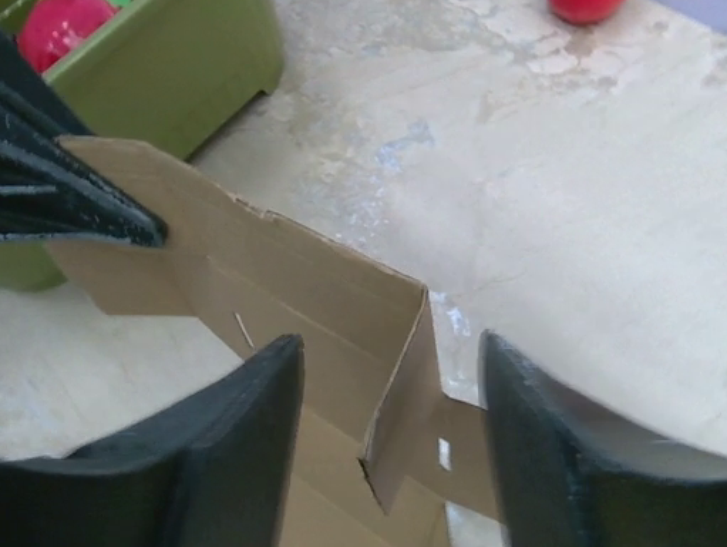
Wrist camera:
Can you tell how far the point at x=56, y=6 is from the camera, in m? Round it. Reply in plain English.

Relative to the camera, the point at x=56, y=6 sits at a depth of 0.40 metres.

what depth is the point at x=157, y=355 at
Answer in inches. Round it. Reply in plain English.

The depth of the point at x=157, y=355 is 18 inches.

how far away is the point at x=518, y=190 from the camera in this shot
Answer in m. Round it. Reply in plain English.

From where the picture was taken, the point at x=518, y=190 is about 0.45 metres away.

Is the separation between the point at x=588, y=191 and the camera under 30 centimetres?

no

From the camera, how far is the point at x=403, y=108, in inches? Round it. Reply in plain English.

In camera coordinates, the point at x=403, y=108 has a depth of 20 inches.

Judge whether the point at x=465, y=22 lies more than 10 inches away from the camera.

yes

